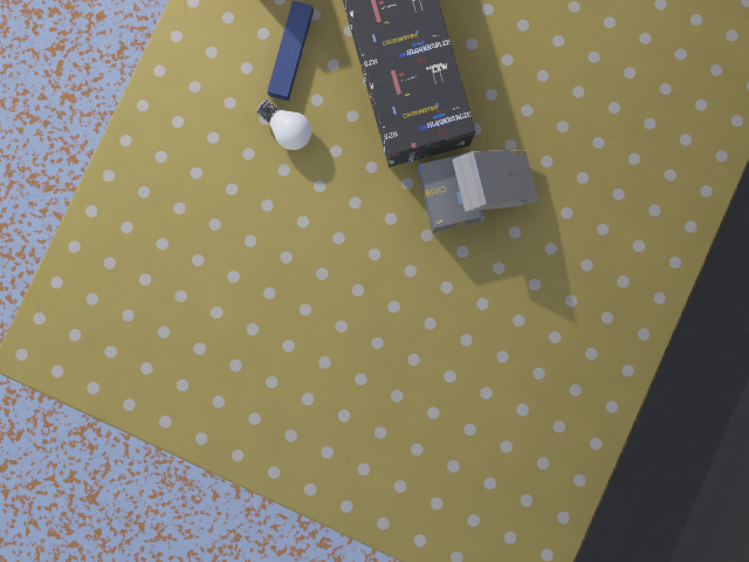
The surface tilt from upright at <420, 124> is 90 deg.
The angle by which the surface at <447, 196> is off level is 0 deg.
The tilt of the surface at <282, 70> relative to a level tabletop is 0 deg.
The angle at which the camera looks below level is 86 deg.
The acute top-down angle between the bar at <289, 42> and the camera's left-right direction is 75 deg.
